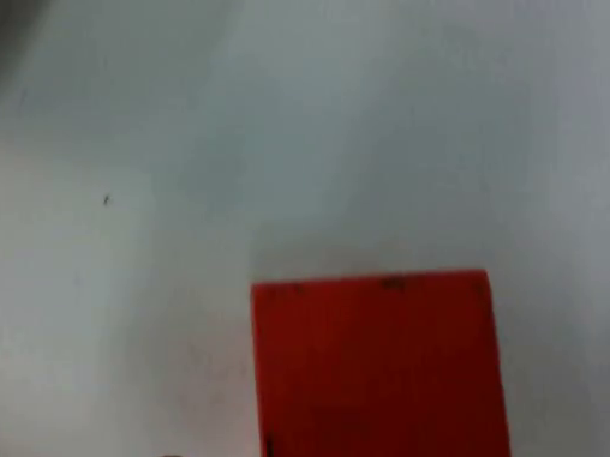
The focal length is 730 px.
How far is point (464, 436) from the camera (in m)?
0.15
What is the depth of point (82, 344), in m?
0.20
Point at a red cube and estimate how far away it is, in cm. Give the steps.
Pixel: (384, 432)
Endpoints: (260, 414), (503, 398)
Size in pixels = sqrt((503 - 260)^2 + (414 - 398)^2) = 244 px
Real size: about 4.9 cm
Distance = focal length * real size / size in pixels = 730 * 4.9 / 244 = 14.7 cm
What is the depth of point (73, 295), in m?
0.21
